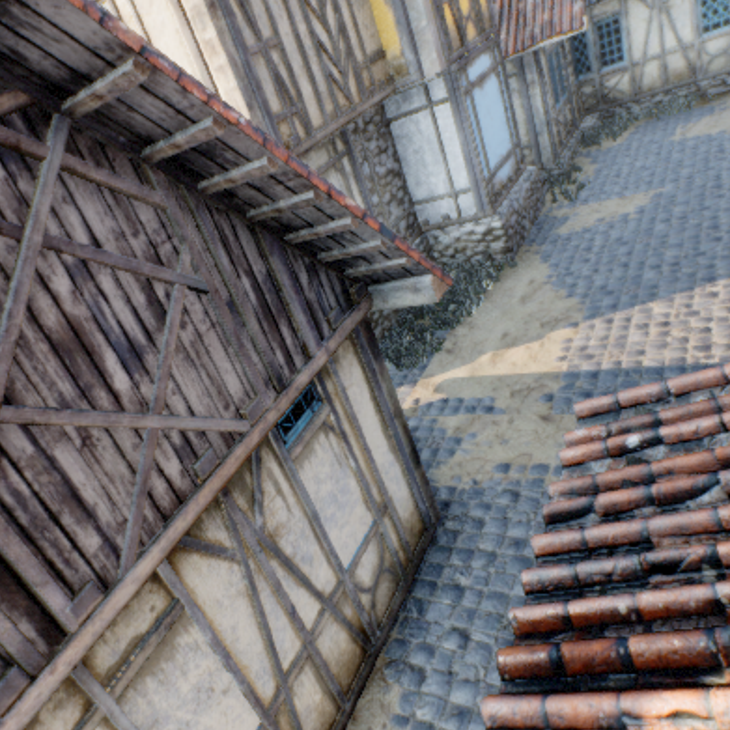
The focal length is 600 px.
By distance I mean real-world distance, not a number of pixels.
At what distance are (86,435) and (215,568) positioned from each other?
62.2 inches

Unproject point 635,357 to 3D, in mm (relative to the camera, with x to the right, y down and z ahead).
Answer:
(3663, -64, 8937)

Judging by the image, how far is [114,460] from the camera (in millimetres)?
3146

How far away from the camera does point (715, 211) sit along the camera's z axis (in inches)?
478

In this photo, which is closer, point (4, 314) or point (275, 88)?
point (4, 314)

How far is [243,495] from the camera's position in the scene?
4390 mm

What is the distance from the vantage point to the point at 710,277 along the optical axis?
10.2 m

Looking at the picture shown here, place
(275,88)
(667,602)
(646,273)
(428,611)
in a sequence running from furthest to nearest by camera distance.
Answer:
(646,273), (275,88), (428,611), (667,602)

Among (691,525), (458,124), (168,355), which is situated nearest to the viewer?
(691,525)

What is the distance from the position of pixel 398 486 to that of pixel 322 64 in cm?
693

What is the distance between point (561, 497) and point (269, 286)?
2.57 m

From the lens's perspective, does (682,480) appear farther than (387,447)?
No

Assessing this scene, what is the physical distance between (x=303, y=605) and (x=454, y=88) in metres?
10.4

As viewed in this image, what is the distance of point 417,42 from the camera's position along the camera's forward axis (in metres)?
11.4

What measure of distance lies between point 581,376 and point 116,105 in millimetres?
7449

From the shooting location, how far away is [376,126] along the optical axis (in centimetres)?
1244

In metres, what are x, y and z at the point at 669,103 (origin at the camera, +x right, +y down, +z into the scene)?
(8.45, -7.35, 19.00)

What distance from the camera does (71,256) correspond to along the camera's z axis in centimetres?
302

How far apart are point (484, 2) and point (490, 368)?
8.69 meters

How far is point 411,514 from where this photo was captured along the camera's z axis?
671cm

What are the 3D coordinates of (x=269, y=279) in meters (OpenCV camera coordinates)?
(-0.73, -0.63, 4.44)

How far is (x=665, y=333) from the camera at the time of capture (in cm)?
923

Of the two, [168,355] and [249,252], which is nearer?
[168,355]
